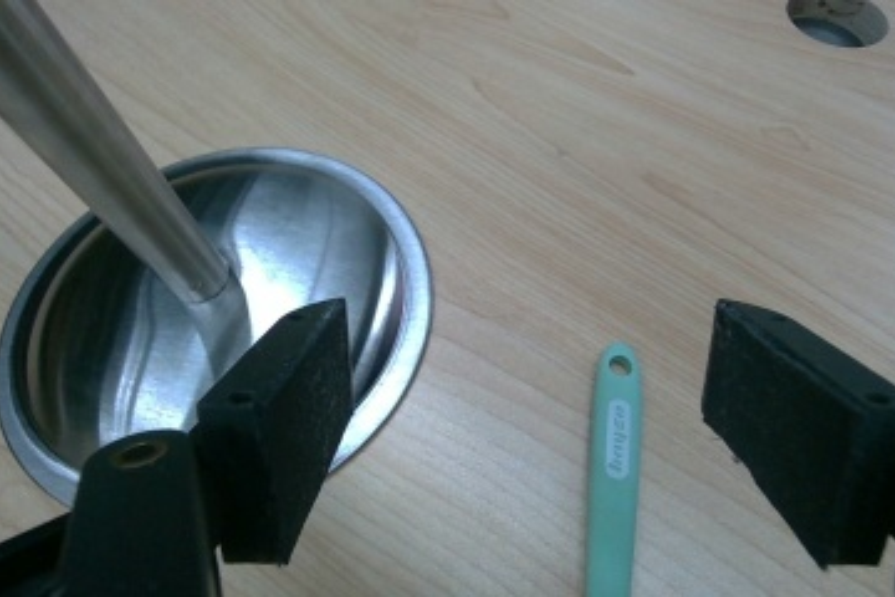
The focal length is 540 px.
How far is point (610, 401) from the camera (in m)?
0.170
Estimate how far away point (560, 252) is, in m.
0.205
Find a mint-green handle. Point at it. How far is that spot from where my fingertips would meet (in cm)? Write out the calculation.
Where the fingertips would meet: at (526, 329), depth ≈ 11.2 cm
Mint-green handle: at (617, 381), depth ≈ 17.3 cm
Ahead = object depth − fingertip depth = 17.3 − 11.2 = 6.1 cm
Right of the fingertips ≈ 3.4 cm
Down from the fingertips ≈ 2.0 cm
Distance = √(ahead² + right² + down²) = √(6.1² + 3.4² + 2.0²) = 7.3 cm
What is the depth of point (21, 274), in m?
0.198
